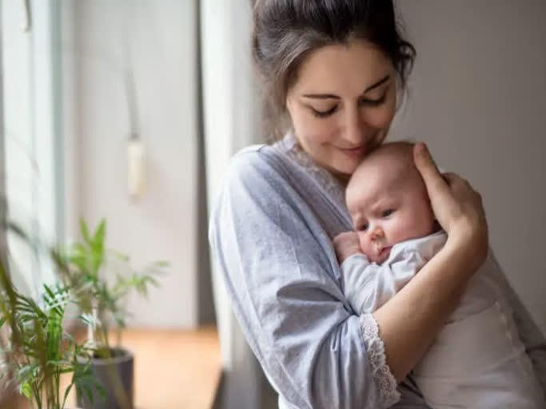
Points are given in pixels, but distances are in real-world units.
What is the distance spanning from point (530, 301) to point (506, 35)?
0.73 m

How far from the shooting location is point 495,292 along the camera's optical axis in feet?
4.11

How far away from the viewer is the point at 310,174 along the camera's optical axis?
1.35 m

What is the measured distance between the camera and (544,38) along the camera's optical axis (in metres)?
2.06

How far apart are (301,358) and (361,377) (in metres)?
0.09

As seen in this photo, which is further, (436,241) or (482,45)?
(482,45)

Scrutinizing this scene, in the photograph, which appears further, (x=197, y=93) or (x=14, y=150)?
(x=197, y=93)

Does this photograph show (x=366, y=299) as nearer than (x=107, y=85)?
Yes

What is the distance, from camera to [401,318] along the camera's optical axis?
111 cm

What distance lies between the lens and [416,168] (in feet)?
4.21

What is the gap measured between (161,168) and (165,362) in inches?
22.2

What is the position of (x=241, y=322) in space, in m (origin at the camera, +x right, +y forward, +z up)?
(-0.05, 1.21, -0.18)

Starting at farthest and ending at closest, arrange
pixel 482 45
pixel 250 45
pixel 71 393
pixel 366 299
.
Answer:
pixel 482 45
pixel 71 393
pixel 250 45
pixel 366 299

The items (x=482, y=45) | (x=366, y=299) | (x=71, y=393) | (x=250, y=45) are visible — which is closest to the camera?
(x=366, y=299)

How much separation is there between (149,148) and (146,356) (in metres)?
0.60

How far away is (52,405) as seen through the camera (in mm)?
1102

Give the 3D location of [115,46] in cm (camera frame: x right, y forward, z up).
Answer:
(-44, 221, 44)

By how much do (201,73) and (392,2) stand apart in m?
1.05

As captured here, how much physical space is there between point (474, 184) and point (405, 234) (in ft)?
3.11

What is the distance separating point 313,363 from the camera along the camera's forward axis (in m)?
1.11

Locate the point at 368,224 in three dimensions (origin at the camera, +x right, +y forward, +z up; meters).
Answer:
(0.16, 1.28, -0.03)

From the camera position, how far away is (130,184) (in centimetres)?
230

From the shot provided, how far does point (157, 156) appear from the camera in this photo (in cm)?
231
